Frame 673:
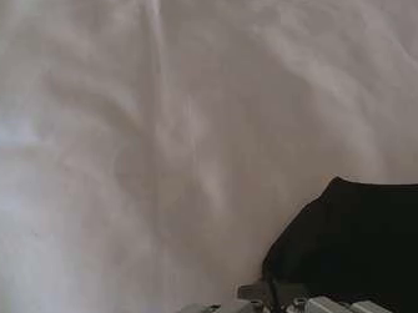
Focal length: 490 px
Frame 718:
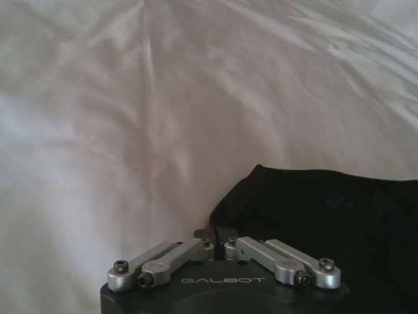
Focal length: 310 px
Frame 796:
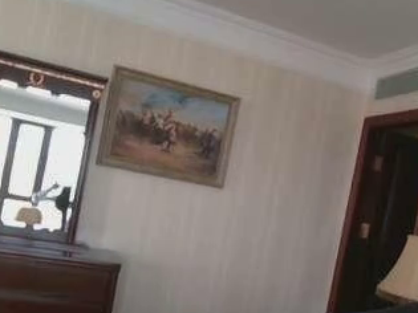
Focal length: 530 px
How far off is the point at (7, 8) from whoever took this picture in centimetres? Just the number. 313.7
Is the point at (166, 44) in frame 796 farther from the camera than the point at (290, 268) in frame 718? Yes
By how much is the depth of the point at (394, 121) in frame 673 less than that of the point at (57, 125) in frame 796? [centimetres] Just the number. 281.1
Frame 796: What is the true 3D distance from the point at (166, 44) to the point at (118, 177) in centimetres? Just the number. 86.2
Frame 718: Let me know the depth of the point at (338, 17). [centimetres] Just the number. 77.8
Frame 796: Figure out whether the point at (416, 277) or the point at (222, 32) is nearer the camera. point at (416, 277)
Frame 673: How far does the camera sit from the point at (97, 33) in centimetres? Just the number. 32.5
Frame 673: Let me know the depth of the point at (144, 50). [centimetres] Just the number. 31.6
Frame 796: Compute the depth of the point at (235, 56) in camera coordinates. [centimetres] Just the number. 348.5
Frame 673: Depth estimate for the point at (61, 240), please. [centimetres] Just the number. 20.4
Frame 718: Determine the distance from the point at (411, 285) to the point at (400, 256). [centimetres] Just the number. 2.7
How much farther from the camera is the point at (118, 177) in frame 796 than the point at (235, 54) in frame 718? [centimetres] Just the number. 281.4
